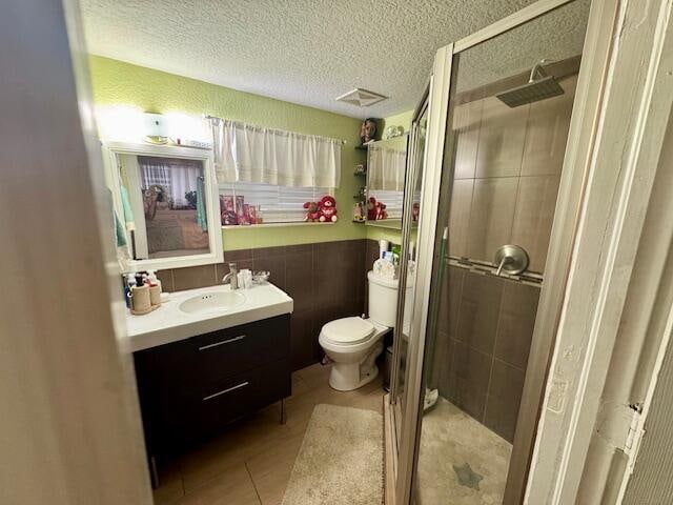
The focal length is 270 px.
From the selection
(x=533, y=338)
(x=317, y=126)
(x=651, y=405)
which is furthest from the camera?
(x=317, y=126)

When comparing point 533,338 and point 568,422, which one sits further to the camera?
point 533,338

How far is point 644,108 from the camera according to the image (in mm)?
345

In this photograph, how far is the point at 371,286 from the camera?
214cm

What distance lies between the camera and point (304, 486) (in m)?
1.36

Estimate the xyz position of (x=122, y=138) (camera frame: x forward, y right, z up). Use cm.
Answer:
(147, -116, 62)

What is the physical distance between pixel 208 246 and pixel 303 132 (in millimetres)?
1061

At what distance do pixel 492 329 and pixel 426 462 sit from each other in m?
0.79

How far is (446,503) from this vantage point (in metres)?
1.27

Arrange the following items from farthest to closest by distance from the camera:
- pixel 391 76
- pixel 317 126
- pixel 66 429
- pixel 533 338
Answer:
pixel 317 126 > pixel 391 76 > pixel 533 338 > pixel 66 429

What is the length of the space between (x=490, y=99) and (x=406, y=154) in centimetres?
52

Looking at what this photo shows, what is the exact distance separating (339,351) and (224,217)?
1.20 meters

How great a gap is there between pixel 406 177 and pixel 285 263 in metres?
1.07

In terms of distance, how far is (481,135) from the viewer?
1.54m

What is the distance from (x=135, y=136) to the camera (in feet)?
4.89

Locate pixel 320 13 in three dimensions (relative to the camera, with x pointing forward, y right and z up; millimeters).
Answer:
(1007, -61, 891)

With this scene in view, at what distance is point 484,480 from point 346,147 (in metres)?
2.27

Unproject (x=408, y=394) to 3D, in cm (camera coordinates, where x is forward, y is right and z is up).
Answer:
(111, 30, -58)

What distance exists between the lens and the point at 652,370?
13.4 inches

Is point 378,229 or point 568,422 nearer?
point 568,422

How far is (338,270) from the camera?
2348 mm

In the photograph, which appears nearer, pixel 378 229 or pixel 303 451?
pixel 303 451

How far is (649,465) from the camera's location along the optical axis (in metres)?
0.34
